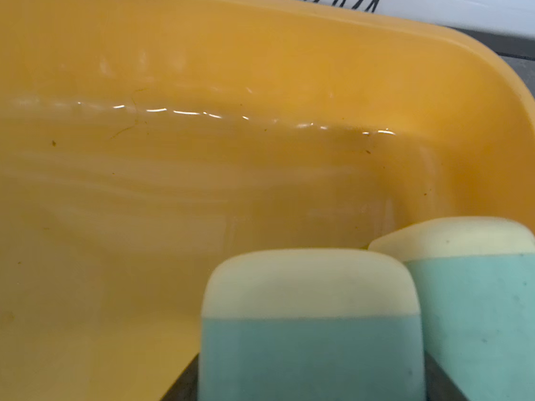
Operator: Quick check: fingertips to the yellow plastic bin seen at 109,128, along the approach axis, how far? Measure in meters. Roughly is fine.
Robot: Along where the gripper points, the separation between its tips and the yellow plastic bin seen at 109,128 is 0.11 meters.
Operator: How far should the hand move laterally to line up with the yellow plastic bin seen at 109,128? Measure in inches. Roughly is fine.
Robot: Laterally, the yellow plastic bin seen at 109,128 lies away from the gripper tips by 4 inches to the left.
